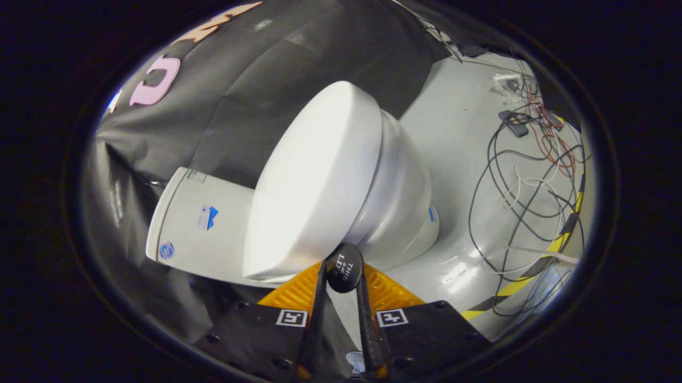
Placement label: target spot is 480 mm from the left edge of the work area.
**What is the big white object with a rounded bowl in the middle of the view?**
It is a toilet.

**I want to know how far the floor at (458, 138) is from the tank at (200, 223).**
~69.4 centimeters

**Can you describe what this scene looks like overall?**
A wide-angle view shows a white toilet with its lid closed, standing on a pale, shiny floor in front of black sheeting. A gripper with black and orange parts reaches in from the bottom. Tangled cables and yellow and black striped tape are on the right.

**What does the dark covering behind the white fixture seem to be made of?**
It looks like black plastic sheeting or smooth fabric.

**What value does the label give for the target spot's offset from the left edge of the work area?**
480 mm

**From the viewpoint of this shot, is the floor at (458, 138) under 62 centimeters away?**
yes

